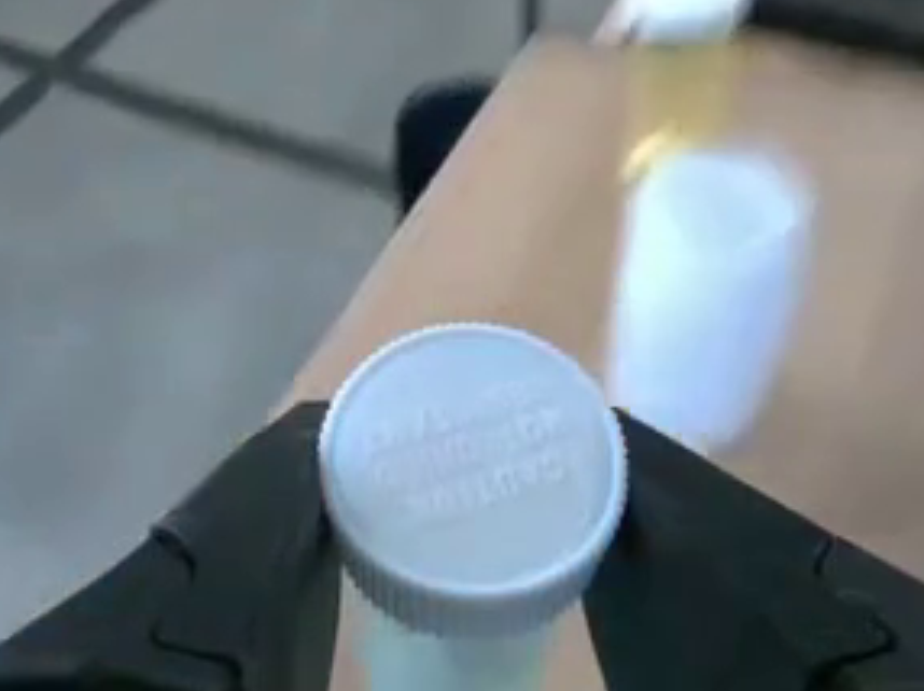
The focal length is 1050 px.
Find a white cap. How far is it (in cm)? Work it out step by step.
Pixel: (476, 469)
Endpoints: (473, 324), (473, 634)
Size in pixels = 634 - 324 = 310 px
Actual size ≈ 2.6 cm
Depth = focal length * actual size / size in pixels = 1050 * 2.6 / 310 = 8.8 cm
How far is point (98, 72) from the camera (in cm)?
194.2
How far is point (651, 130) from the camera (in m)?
0.269
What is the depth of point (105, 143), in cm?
181.0
